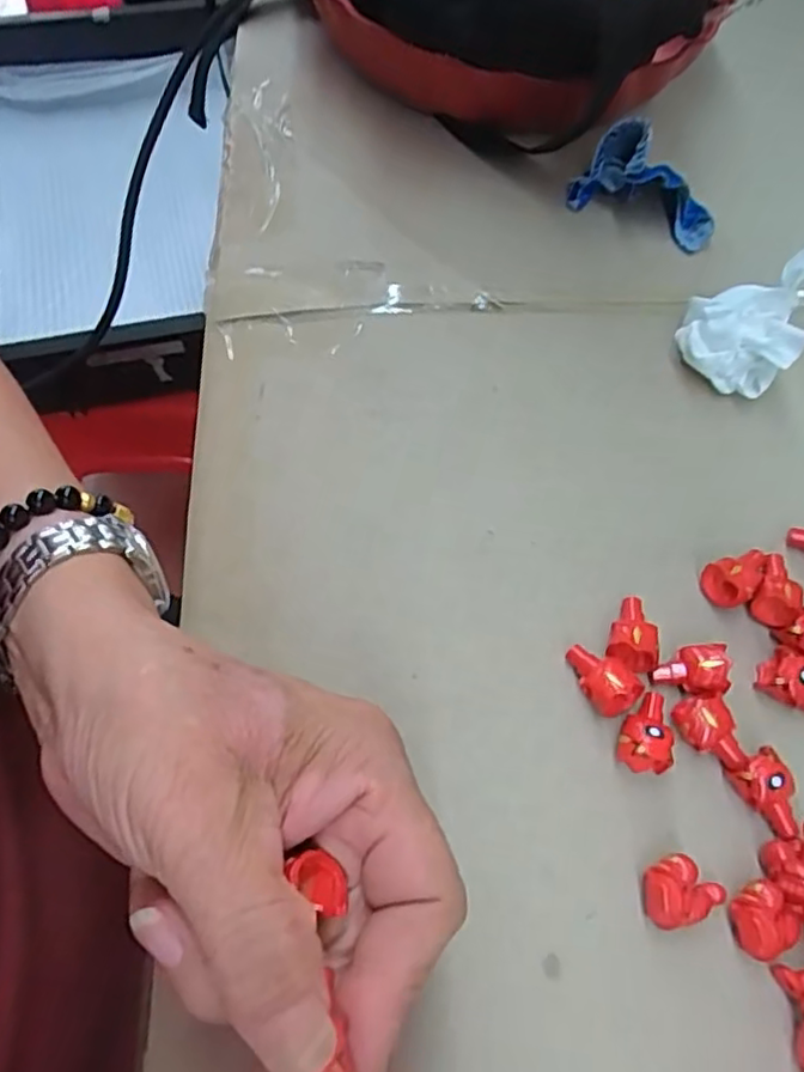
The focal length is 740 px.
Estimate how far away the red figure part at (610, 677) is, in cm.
24.8
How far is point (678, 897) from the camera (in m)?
0.212
